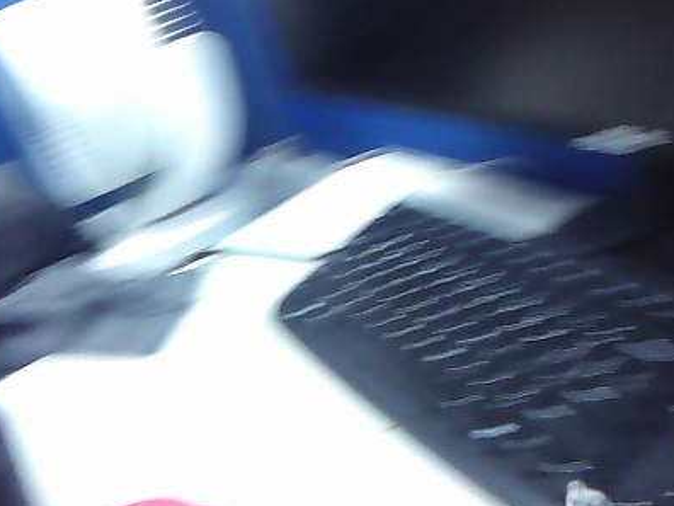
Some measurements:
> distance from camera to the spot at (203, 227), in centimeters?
77 cm
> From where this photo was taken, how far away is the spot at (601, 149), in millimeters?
374 mm
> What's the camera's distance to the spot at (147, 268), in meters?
0.73 m
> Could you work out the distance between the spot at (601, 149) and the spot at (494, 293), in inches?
5 in
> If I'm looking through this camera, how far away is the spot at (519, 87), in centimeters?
39 cm
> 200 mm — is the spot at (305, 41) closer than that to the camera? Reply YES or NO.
NO
